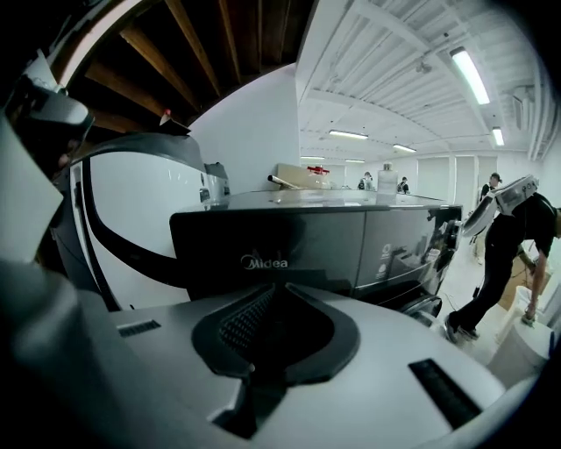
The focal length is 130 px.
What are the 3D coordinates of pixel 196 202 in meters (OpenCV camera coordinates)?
(-0.279, -0.066, 0.389)

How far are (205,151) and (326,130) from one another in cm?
350.7

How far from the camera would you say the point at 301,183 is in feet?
4.671

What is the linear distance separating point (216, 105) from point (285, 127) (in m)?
0.852

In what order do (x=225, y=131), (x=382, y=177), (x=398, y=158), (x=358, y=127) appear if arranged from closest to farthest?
1. (x=382, y=177)
2. (x=225, y=131)
3. (x=358, y=127)
4. (x=398, y=158)

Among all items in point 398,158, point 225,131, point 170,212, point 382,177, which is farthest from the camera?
point 398,158

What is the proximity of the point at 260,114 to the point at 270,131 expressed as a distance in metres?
0.234

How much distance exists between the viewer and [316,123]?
298.3 centimetres

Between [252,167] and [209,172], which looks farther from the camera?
[252,167]

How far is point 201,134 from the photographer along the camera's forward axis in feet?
3.965

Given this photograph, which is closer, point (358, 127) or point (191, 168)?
point (191, 168)

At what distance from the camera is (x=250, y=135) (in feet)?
4.360

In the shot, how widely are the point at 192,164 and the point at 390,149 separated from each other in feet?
19.127

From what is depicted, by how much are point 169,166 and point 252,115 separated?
145.5cm

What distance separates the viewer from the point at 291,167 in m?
1.459

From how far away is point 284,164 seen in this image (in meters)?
1.457

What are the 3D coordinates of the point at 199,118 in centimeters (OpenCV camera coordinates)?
(-93.7, -117.9, 113.2)

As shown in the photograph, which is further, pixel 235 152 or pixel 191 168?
pixel 235 152

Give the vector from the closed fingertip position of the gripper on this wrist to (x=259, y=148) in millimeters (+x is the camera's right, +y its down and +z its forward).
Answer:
(-243, -898, 1287)

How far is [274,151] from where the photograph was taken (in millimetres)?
1428

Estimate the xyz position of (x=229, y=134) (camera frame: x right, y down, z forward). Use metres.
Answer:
(-0.594, -0.993, 1.281)

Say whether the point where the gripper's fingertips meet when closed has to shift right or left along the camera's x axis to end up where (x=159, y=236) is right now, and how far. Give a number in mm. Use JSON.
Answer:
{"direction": "left", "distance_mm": 299}

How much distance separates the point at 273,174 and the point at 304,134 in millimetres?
3143

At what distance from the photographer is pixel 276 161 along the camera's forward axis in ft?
4.809

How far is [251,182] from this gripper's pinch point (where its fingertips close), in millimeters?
1519

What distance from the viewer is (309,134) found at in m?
3.604
